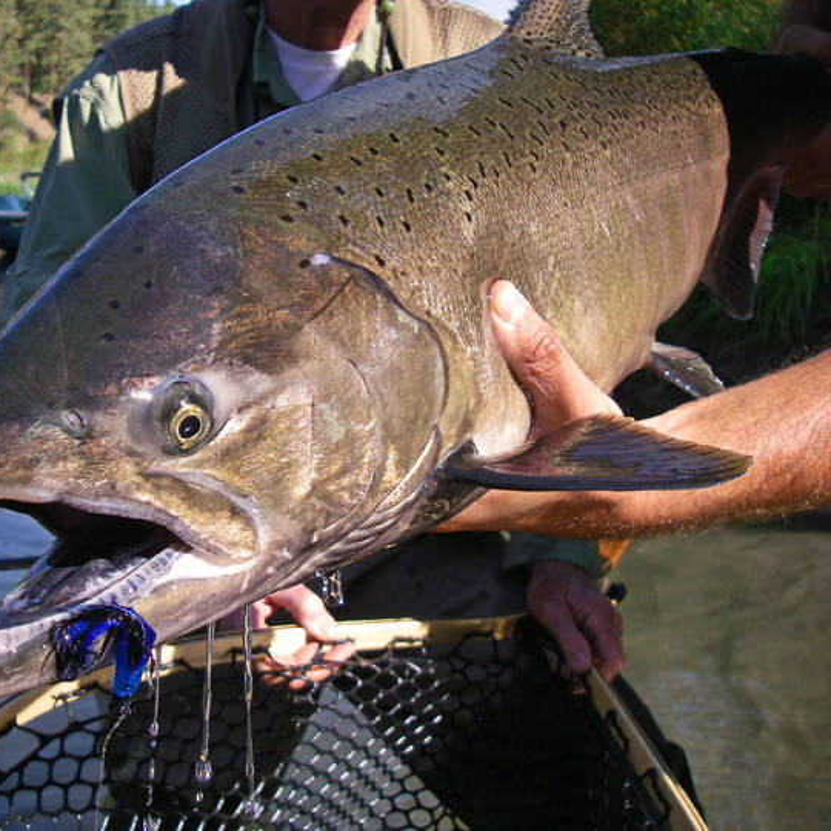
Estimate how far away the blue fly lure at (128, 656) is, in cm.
38.1
